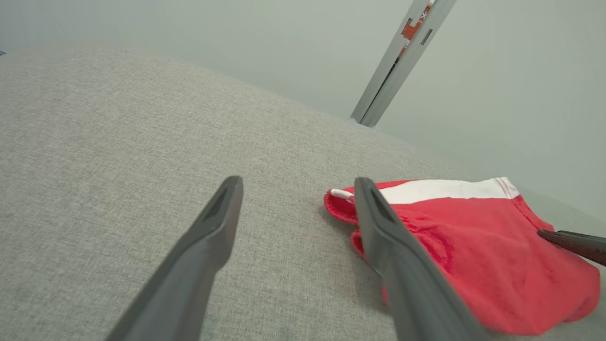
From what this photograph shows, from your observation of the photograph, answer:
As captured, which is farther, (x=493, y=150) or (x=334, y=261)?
(x=493, y=150)

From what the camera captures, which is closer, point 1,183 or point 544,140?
point 1,183

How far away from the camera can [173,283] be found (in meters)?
0.061

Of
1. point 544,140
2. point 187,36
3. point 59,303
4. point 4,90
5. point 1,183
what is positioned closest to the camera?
point 59,303

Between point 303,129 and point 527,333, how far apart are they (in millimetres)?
276

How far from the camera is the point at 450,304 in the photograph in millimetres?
63

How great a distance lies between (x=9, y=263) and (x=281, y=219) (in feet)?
0.549

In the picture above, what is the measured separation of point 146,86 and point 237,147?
0.432ft

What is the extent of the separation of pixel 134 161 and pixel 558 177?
1.065 metres

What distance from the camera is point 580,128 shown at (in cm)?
71.8

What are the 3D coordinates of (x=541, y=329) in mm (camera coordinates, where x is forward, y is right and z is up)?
(210, 182, -122)

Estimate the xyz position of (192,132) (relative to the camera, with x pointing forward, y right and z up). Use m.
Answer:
(0.261, -0.106, 0.037)

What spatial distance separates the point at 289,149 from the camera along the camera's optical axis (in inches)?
11.59

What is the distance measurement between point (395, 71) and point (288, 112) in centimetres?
41.1

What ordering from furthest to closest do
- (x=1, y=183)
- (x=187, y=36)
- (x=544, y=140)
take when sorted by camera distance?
1. (x=544, y=140)
2. (x=187, y=36)
3. (x=1, y=183)

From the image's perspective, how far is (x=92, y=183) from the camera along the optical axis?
187mm

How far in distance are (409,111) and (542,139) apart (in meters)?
0.371

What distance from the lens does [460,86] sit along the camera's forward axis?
2.207 feet

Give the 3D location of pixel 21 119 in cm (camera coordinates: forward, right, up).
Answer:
(20.6, -22.9, 4.2)

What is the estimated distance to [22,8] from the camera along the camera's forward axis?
0.600 metres

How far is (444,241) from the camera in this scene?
0.228 metres

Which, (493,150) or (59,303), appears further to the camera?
(493,150)

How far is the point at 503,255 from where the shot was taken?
0.233 metres
